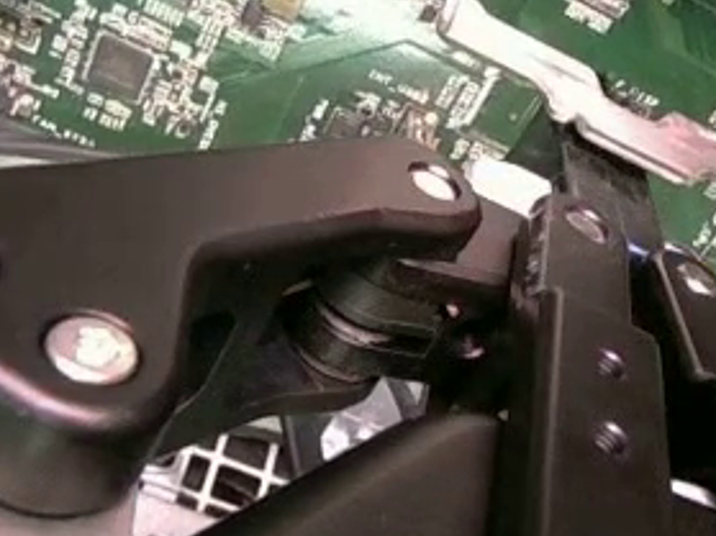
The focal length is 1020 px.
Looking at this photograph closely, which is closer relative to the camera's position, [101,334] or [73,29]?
[101,334]

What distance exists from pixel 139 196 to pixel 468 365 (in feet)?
0.144

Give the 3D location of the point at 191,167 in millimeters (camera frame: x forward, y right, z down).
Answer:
(98, -15, -9)

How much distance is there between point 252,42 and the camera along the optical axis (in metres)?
0.202

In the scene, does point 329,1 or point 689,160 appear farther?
point 329,1

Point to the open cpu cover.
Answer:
(694, 144)

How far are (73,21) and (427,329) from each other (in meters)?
0.122

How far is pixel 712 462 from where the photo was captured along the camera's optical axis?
0.319ft

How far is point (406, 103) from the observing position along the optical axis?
0.205 metres

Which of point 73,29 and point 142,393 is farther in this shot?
point 73,29

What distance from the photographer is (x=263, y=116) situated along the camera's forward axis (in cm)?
21.1

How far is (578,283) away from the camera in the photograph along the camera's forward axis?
110 millimetres

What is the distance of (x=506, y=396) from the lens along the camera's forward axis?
99 millimetres

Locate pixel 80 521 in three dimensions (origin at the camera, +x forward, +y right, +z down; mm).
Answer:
(74, -19, 17)

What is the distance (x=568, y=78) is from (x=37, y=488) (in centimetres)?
10.9

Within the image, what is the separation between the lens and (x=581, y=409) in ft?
0.279

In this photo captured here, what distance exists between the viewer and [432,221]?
10.9cm
